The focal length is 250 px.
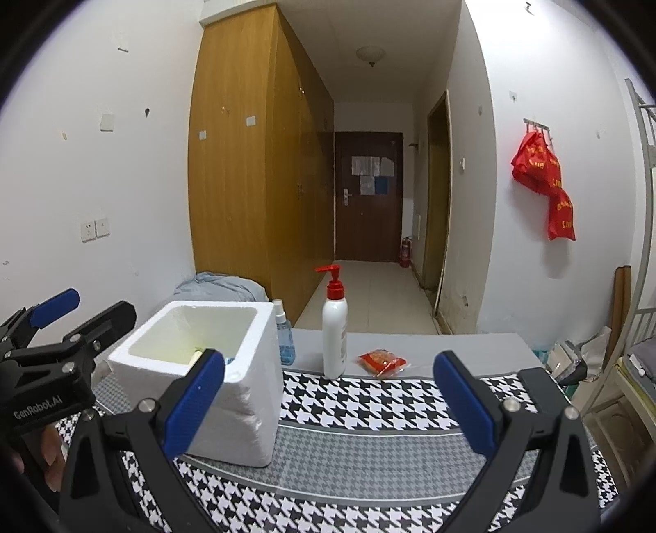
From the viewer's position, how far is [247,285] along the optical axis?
143.6cm

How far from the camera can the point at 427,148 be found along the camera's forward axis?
2.396m

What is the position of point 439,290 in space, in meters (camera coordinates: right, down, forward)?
(0.973, 0.098, 2.053)

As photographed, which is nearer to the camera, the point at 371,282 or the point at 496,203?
the point at 496,203

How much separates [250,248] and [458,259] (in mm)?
1425

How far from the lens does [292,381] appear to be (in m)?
0.413

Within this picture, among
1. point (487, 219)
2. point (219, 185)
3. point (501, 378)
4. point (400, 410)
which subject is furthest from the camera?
point (219, 185)

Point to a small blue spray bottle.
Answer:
[283, 334]

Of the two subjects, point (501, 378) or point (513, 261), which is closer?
point (501, 378)

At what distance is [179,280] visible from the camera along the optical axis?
141.6 centimetres

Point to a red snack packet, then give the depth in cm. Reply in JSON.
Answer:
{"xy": [381, 361], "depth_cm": 43.0}

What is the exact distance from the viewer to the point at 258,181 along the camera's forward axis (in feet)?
4.333

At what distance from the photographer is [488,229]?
45.45 inches

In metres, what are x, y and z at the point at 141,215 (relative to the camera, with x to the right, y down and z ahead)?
(-1.005, -0.343, 1.042)

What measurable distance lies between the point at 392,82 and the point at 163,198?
9.435ft

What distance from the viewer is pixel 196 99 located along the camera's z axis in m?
1.186

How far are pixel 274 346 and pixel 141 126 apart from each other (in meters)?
1.415

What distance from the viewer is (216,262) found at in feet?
5.048

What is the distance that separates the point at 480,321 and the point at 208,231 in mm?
1760
